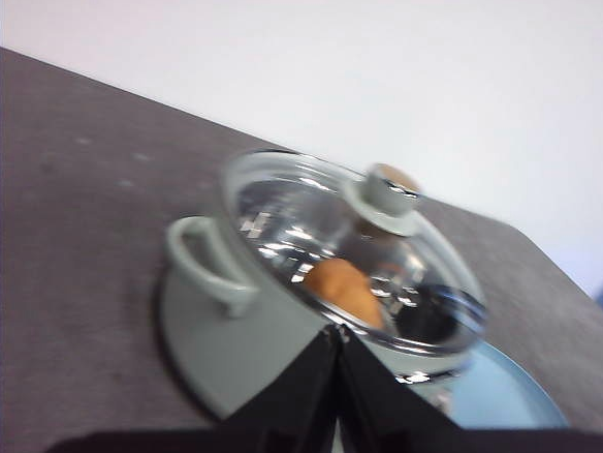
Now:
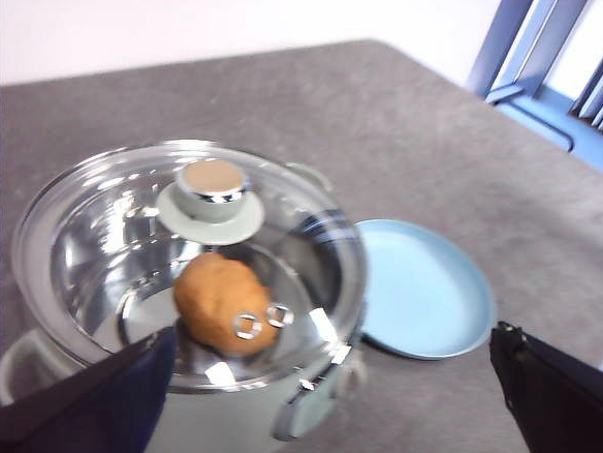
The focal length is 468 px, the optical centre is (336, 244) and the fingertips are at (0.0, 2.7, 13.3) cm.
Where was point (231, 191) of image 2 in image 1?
[411, 191]
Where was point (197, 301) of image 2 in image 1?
[324, 283]
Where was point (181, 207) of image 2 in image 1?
[363, 188]
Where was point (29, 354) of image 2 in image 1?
[194, 234]
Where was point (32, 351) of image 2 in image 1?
[199, 234]
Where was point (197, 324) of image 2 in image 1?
[319, 294]
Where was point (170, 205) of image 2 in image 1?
[354, 187]
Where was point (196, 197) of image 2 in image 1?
[382, 181]
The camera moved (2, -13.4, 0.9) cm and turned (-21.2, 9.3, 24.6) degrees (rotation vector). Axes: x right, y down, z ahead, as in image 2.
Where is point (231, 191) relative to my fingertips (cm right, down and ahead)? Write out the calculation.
In image 1: (411, 191)
Lens distortion: small
Without the rotation = (411, 191) rotated by (21.2, -9.3, -24.6) degrees = (268, -9)
Disparity in y = -9 - 191 = -200 px
Pixels from centre = -9 - 244 = -253 px
Depth = (focal length * move down - pixels from centre * move ahead) / disparity = (468 * (-13.4) - (-253) * 0.9) / (-200) = (-6271.2 - (-227.7)) / (-200) = -6043.5 / (-200) = 30.2 cm
Right of the camera = (x - centre x) * depth / focal length = (231 - 336) * 30.2 / 468 = -6.8 cm
Down from the camera = (y - centre y) * depth / focal length = (191 - 244) * 30.2 / 468 = -3.4 cm
Offset = (right, down, depth) - fingertips = (-6.8, -3.4, 30.2) - (0.0, 2.7, 13.3) = (-6.8, -6.1, 16.9) cm
Between the fingers? no
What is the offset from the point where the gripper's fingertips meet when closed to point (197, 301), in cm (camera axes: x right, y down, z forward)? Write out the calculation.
In image 1: (324, 283)
Lens distortion: small
Without the rotation = (324, 283) rotated by (21.2, -9.3, -24.6) degrees = (227, 129)
Disparity in y = 129 - 301 = -172 px
Pixels from centre = 129 - 244 = -115 px
Depth = (focal length * move down - pixels from centre * move ahead) / disparity = (468 * (-13.4) - (-115) * 0.9) / (-172) = (-6271.2 - (-103.5)) / (-172) = -6167.7 / (-172) = 35.9 cm
Right of the camera = (x - centre x) * depth / focal length = (197 - 336) * 35.9 / 468 = -10.7 cm
Down from the camera = (y - centre y) * depth / focal length = (301 - 244) * 35.9 / 468 = 4.4 cm
Offset = (right, down, depth) - fingertips = (-10.7, 4.4, 35.9) - (0.0, 2.7, 13.3) = (-10.7, 1.7, 22.6) cm
Between the fingers? no
